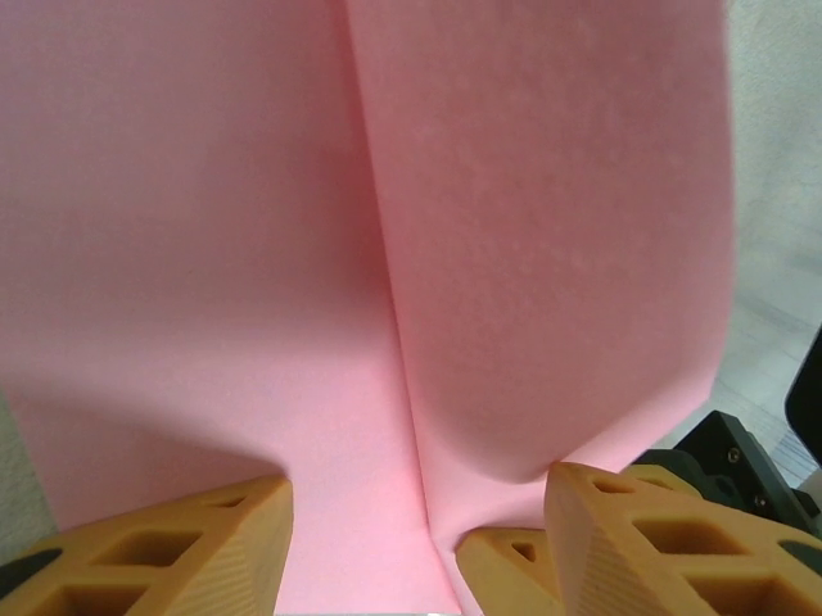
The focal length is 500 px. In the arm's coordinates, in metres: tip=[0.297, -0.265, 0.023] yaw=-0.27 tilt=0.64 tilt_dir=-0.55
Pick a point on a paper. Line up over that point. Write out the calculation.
Paper: at (540, 231)
Spot straight below the gripper: (378, 448)
Gap right in the picture ≈ 0.022 m
Gap up in the picture ≈ 0.048 m
Picture right, in the arm's axes = (cos(yaw), sin(yaw)) = (cos(-0.27), sin(-0.27)) = (0.964, -0.267)
Picture up, in the arm's axes = (-sin(yaw), cos(yaw)) = (0.267, 0.964)
Move = gap right × picture right + gap up × picture up = 0.022 × (0.964, -0.267) + 0.048 × (0.267, 0.964) = (0.034, 0.040) m
Goal = tip + move = (0.297, -0.265) + (0.034, 0.040) = (0.331, -0.225) m
Length of the move = √(0.034² + 0.040²) = 0.052 m
Lined up already (within 0.02 m)? 0.052 ≥ 0.02, so no
